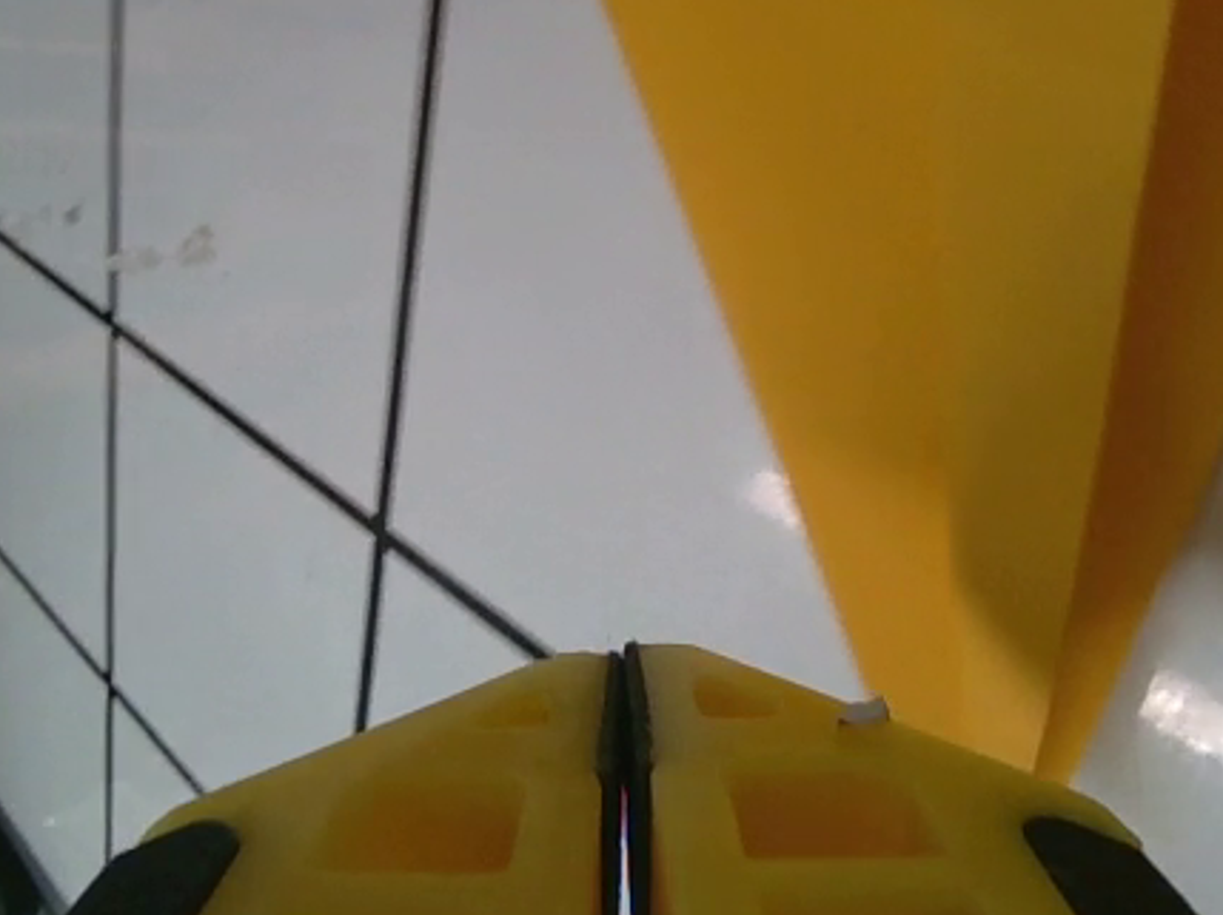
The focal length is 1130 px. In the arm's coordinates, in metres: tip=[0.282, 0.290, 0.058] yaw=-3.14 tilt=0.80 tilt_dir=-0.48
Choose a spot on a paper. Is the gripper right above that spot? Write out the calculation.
Paper: at (1030, 109)
Where the gripper would land: (892, 560)
Error right in the image ≈ 0.016 m
Error up in the image ≈ 0.049 m
Image right, in the arm's axes = (cos(yaw), sin(yaw)) = (cos(-3.14), sin(-3.14)) = (-1.000, -0.002)
Image up, in the arm's axes = (-sin(yaw), cos(yaw)) = (0.002, -1.000)
Move = error right × image right + error up × image up = 0.016 × (-1.000, -0.002) + 0.049 × (0.002, -1.000) = (-0.016, -0.049) m
New position = tip + move = (0.282, 0.290) + (-0.016, -0.049) = (0.266, 0.241) m
Distance to move = √((-0.016)² + (-0.049)²) = 0.052 m
Lined up (within 0.02 m)? 0.052 ≥ 0.02, so no
